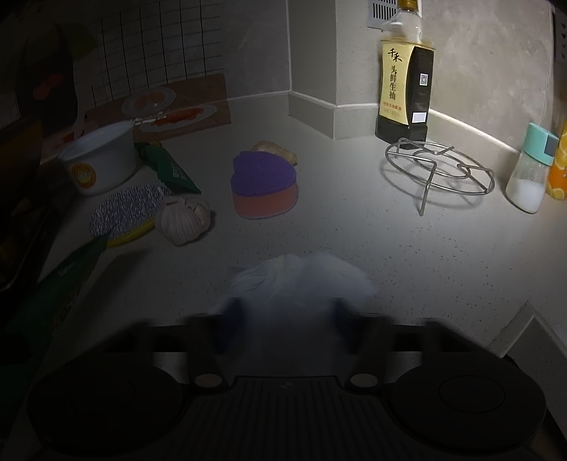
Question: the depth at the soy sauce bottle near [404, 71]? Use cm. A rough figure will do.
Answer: 31 cm

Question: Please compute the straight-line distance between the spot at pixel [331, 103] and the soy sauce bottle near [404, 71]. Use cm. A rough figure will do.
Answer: 14 cm

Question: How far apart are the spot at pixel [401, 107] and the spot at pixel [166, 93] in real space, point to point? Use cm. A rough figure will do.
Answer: 45 cm

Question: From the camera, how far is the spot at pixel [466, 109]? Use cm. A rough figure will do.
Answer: 34 cm

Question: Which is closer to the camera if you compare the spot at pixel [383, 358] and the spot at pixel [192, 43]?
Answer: the spot at pixel [383, 358]

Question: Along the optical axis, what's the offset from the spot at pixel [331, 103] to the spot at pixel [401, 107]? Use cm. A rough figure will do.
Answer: -6 cm

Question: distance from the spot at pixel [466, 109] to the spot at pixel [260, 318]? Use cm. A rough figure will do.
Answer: 47 cm

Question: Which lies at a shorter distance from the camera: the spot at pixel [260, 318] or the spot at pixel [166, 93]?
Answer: the spot at pixel [260, 318]

